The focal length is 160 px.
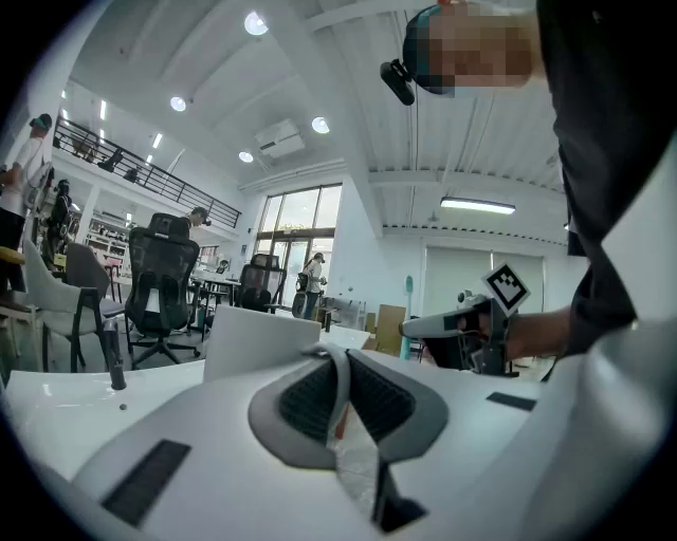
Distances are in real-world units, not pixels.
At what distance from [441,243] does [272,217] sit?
5539mm

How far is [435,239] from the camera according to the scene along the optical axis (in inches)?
133.07

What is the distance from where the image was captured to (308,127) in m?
3.551

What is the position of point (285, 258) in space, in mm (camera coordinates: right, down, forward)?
(-1723, -398, 4991)

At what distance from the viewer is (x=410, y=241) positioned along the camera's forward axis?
355.9 cm

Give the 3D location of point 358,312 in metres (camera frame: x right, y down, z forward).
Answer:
(0.436, 0.935, 3.499)

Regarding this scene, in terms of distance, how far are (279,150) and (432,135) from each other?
4.684 meters

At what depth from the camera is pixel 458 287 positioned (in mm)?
3062

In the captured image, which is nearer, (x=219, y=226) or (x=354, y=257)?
(x=354, y=257)

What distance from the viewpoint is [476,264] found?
300.1 centimetres

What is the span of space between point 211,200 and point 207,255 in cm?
231.7

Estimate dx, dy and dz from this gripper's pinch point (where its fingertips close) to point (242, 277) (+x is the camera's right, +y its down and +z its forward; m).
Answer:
(-1.057, 0.020, 1.489)

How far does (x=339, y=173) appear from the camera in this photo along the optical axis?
460.6cm

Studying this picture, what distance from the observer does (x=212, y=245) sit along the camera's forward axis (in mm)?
5753

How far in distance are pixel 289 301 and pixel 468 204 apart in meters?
4.797

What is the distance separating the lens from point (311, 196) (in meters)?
5.134

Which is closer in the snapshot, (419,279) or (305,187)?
(419,279)

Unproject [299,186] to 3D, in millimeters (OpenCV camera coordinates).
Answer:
(-1379, -3012, 5234)

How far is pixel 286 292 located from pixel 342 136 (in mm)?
4371

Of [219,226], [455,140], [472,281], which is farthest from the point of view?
[219,226]

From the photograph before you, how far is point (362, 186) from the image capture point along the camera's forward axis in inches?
83.70

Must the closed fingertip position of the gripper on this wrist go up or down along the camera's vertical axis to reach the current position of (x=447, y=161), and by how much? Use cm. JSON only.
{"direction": "up", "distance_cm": 125.0}

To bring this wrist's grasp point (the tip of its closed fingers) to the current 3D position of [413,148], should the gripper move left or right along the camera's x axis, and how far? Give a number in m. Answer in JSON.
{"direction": "right", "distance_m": 0.873}

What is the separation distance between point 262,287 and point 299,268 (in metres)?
3.191

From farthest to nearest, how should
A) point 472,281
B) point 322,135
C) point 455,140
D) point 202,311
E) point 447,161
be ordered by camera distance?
point 322,135 → point 472,281 → point 202,311 → point 447,161 → point 455,140

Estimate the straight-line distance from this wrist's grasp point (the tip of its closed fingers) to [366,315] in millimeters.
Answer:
3646

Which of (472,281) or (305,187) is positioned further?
(305,187)
